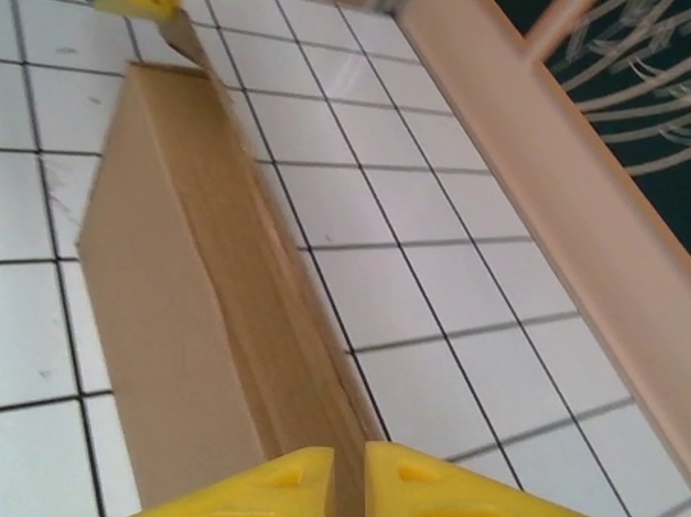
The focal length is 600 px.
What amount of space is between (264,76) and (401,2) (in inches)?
14.69

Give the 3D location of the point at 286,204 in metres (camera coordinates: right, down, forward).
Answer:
(-0.052, -0.048, 0.536)

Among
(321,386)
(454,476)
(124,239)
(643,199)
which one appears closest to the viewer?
(454,476)

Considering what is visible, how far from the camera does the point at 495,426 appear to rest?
19.38 inches

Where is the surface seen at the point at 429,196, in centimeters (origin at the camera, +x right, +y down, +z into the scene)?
(9.0, -6.6, 64.2)

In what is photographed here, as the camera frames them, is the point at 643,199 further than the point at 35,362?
Yes

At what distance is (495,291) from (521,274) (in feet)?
0.177

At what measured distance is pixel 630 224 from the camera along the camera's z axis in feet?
2.082

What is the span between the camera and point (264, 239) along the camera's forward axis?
269 mm

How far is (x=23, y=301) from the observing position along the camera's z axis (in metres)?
0.373

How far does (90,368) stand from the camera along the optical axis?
36.8 centimetres

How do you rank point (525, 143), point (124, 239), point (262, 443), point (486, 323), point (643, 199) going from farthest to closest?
1. point (525, 143)
2. point (643, 199)
3. point (486, 323)
4. point (124, 239)
5. point (262, 443)

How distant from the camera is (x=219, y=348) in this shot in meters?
0.238

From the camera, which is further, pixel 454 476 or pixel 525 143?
pixel 525 143

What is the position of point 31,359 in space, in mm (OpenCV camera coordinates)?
(-187, 60, 354)

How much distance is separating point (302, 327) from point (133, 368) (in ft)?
0.439

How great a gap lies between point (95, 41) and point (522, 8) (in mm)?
498

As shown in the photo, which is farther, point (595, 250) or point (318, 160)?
point (595, 250)

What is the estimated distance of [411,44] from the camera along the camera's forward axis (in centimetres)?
84.8

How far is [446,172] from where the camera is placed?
0.687 metres

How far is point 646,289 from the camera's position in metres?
0.623

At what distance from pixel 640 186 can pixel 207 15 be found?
0.498m

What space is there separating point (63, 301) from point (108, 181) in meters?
0.094
